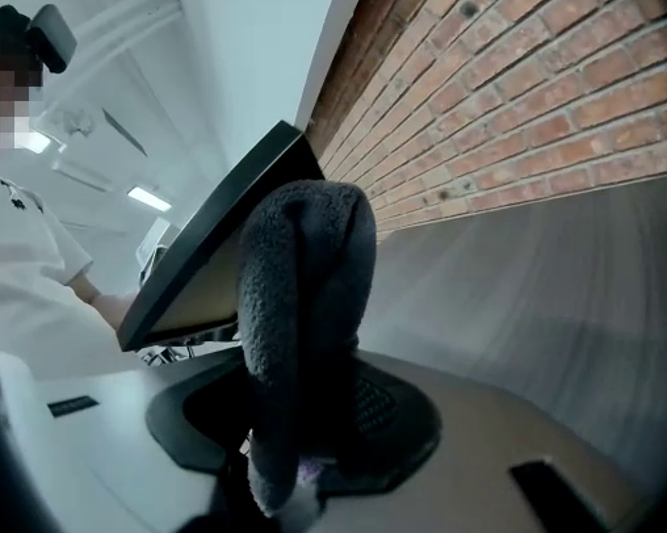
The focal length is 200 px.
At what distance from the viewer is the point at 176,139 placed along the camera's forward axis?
78.43 inches

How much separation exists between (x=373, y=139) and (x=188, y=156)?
3320mm

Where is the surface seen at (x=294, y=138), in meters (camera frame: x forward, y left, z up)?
(0.062, 0.013, 0.046)

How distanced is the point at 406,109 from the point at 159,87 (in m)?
2.559

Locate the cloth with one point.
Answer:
[303,302]

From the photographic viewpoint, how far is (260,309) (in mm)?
68

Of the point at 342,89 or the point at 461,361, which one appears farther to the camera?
the point at 342,89

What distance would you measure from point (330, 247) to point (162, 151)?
3565 millimetres

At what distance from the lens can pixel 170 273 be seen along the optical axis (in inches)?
2.70

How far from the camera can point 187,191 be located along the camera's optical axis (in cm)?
319.1

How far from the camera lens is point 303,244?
74 millimetres

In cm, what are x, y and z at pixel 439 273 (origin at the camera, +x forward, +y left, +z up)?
(46.5, -25.5, -2.0)

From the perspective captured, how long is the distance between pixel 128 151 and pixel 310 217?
3.396 m

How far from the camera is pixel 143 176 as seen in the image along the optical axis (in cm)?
212.0

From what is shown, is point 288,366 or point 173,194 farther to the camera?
point 173,194

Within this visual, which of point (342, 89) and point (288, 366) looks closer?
point (288, 366)

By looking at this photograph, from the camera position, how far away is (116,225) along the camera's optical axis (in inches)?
93.21

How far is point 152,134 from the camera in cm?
162.6
